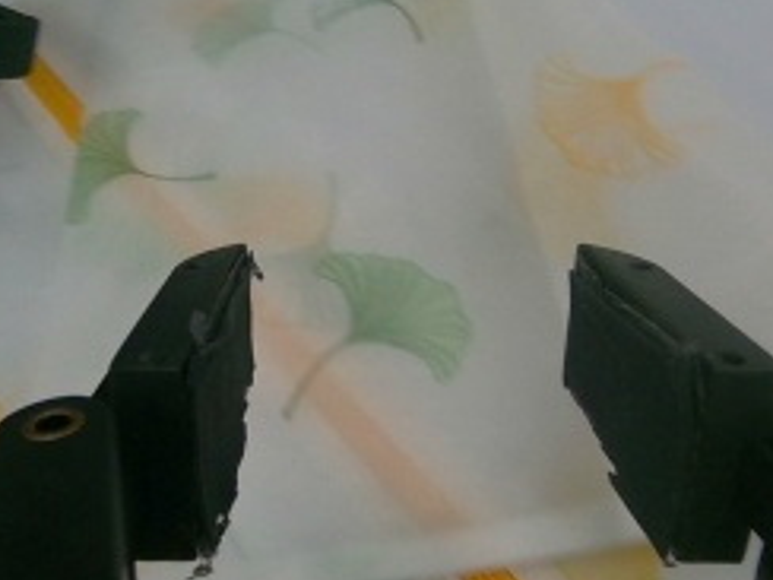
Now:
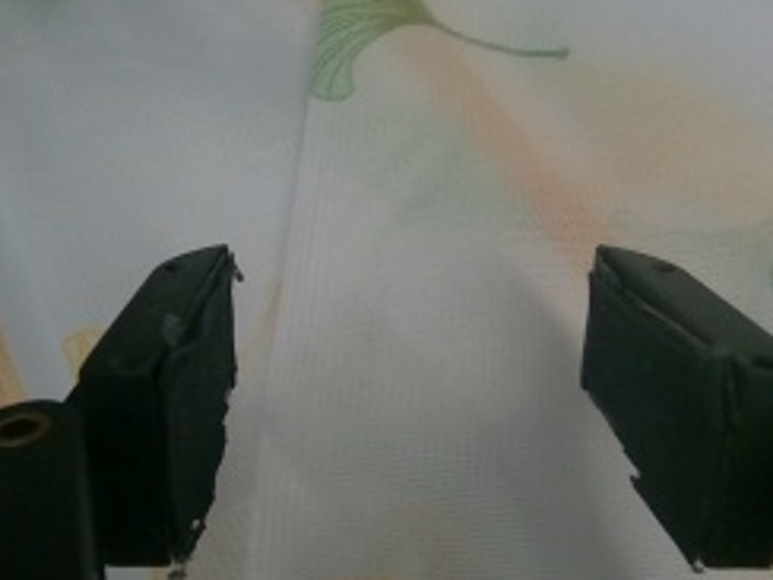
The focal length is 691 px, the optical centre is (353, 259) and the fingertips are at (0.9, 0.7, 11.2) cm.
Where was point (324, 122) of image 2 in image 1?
[73, 237]
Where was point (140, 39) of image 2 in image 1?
out of view
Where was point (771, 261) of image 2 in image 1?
[316, 262]
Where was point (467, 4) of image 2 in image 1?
[159, 158]
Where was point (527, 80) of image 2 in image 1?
[192, 194]
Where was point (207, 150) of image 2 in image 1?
[7, 269]
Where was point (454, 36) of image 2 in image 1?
[149, 177]
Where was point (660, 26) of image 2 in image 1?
[266, 150]
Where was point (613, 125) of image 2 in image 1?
[237, 208]
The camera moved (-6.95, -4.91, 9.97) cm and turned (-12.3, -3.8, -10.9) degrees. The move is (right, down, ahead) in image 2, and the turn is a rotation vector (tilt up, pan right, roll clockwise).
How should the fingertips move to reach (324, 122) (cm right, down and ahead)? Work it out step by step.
Same point in image 1: (73, 237)
Lens distortion: small
With the camera's turn undone = (73, 237) rotated by (12.3, 3.8, 10.9) degrees = (139, 39)
Disparity in x = 139 - 324 = -185 px
Pixels from centre = 139 - 353 = -214 px
Depth = (focal length * move right - pixels from centre * move ahead) / disparity = (691 * (-6.95) - (-214) * 9.97) / (-185) = (-4802.45 - (-2133.58)) / (-185) = -2668.87 / (-185) = 14.4 cm
Right of the camera = (x - centre x) * depth / focal length = (324 - 353) * 14.4 / 691 = -0.6 cm
Down from the camera = (y - centre y) * depth / focal length = (122 - 259) * 14.4 / 691 = -2.9 cm
From the fingertips = (right, down, depth) - fingertips = (-0.6, -2.9, 14.4) - (0.9, 0.7, 11.2) = (-1.5, -3.6, 3.2) cm
Between the fingers? no
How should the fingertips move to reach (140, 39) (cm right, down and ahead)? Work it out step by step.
Same point in image 1: out of view, so can't triangulate
Estimated depth: about 15.8 cm
Right of the camera = (x - centre x) * depth / focal length = (140 - 353) * 15.8 / 691 = -4.9 cm
Down from the camera = (y - centre y) * depth / focal length = (39 - 259) * 15.8 / 691 = -5.0 cm
From the fingertips = (right, down, depth) - fingertips = (-4.9, -5.0, 15.8) - (0.9, 0.7, 11.2) = (-5.8, -5.7, 4.6) cm
Between the fingers? no
